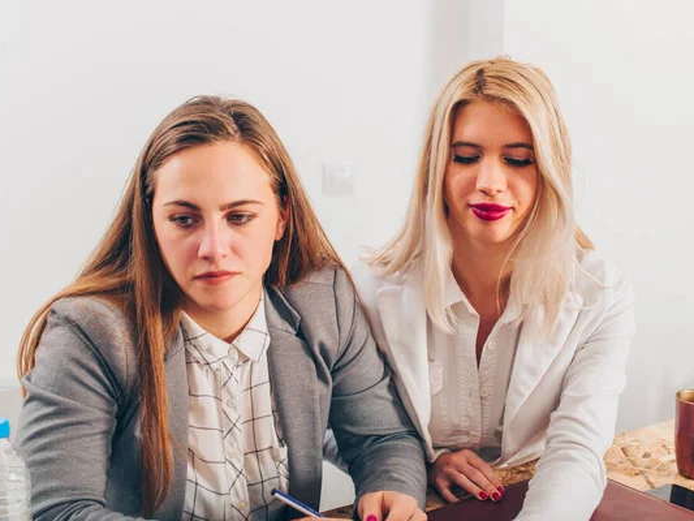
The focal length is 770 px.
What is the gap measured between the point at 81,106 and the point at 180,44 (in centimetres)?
32

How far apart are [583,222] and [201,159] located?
1463 mm

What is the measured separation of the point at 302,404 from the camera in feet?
3.59

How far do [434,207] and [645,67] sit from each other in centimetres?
117

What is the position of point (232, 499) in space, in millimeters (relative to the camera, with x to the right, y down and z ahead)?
(-155, 323, 1038)

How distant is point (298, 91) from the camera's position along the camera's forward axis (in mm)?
2262

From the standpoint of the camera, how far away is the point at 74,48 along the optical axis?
6.41ft

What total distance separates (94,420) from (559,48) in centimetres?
168

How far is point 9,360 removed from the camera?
6.47 ft

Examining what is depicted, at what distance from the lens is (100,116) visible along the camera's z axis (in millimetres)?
2010

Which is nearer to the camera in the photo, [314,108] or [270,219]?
[270,219]

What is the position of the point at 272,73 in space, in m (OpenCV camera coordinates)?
(-0.21, -0.54, 2.22)

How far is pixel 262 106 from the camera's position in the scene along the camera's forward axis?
221cm

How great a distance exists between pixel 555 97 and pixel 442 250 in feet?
0.97

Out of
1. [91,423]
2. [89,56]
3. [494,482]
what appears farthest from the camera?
[89,56]

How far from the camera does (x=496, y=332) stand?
125 centimetres

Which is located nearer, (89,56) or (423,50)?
(89,56)

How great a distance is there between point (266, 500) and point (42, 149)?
1.26m

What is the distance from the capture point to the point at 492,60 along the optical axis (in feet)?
3.98

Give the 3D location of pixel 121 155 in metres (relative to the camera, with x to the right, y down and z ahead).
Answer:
(-0.60, -0.28, 2.04)

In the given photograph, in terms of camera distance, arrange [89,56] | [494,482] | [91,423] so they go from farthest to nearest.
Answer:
[89,56] > [494,482] > [91,423]

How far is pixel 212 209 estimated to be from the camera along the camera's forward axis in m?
0.98
